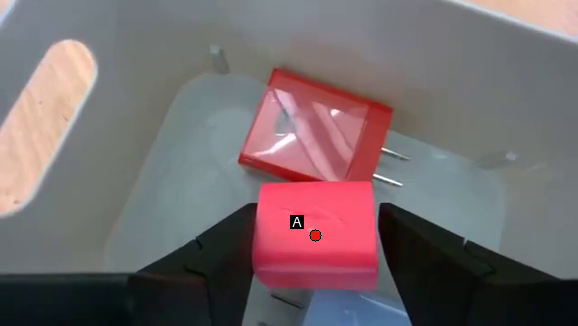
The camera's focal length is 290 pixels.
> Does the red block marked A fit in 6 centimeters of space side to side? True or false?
True
